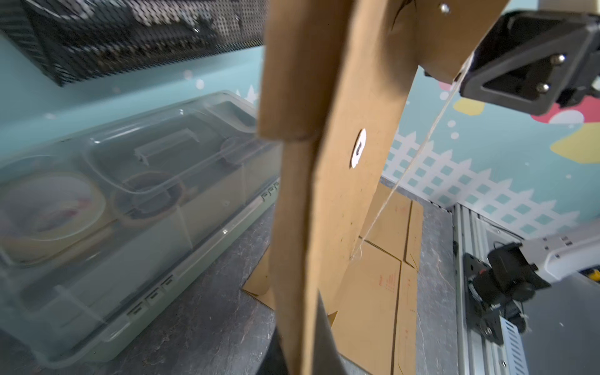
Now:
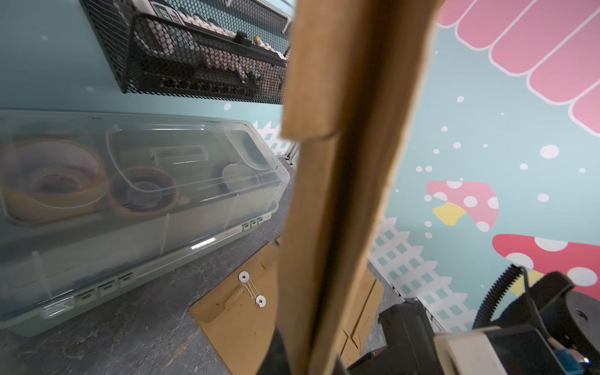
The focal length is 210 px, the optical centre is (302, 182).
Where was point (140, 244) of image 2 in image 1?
[165, 246]
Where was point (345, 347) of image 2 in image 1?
[401, 270]
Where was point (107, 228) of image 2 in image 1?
[122, 241]
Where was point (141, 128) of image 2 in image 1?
[116, 135]
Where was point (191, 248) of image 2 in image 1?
[218, 234]
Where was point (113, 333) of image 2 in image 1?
[182, 333]
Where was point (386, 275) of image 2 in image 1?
[420, 194]
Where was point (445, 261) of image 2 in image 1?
[480, 155]
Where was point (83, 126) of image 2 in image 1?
[55, 152]
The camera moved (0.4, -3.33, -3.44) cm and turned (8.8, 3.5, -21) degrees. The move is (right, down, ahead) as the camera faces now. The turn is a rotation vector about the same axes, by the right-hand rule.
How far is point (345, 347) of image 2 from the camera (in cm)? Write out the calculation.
Same point in image 1: (401, 270)
Lens distortion: small, but non-square pixels can throw off triangulation
Estimated depth ~ 50.5 cm
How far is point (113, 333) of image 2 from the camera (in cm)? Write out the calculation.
Same point in image 1: (182, 333)
Lens distortion: small, but non-square pixels can throw off triangulation
Estimated depth ~ 32.4 cm
